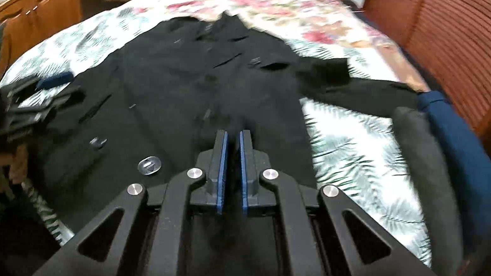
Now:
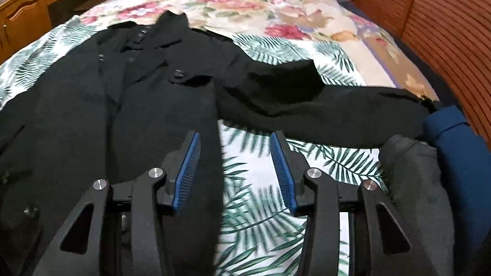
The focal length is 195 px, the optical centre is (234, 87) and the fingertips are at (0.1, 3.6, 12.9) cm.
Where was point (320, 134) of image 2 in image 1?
[354, 105]
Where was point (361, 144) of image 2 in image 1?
[380, 114]
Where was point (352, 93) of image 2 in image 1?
[370, 83]
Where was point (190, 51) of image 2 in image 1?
[258, 45]
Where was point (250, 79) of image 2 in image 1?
[313, 67]
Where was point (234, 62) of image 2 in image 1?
[294, 56]
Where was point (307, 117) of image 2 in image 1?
[345, 95]
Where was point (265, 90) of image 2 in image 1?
[320, 75]
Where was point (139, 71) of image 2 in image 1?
[220, 56]
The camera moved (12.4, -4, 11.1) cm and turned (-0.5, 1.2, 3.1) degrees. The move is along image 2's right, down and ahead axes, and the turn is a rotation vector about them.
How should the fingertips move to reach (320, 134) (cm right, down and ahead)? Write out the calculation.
In image 1: (354, 105)
Lens distortion: noticeable, but triangulation still works here
Without the rotation = (354, 105) rotated by (0.5, -1.2, -3.1) degrees = (349, 97)
Parallax in y = 97 − 134 = -37 px
Pixels from centre = 97 − 87 = 10 px
Depth = (focal length × move down − pixels from centre × move ahead) / parallax = (195 × (-4) − 10 × 11.1) / (-37) = (-780 − 111) / (-37) = -891 / (-37) = 24.1 cm
Right of the camera ≈ 11.8 cm
Down from the camera ≈ 6.3 cm
From the fingertips = (right, down, depth) − fingertips = (11.8, 6.3, 24.1) − (0.1, 3.6, 12.9) = (11.7, 2.7, 11.2) cm
Would closing now pinch that exact spot? no
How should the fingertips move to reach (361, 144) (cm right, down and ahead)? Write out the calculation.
In image 1: (380, 114)
Lens distortion: too large to triangulate
Depth by eye ≈ 21.5 cm
Right of the camera ≈ 17.3 cm
Down from the camera ≈ 7.8 cm
From the fingertips = (right, down, depth) − fingertips = (17.3, 7.8, 21.5) − (0.1, 3.6, 12.9) = (17.2, 4.2, 8.6) cm
Would closing now pinch that exact spot? no
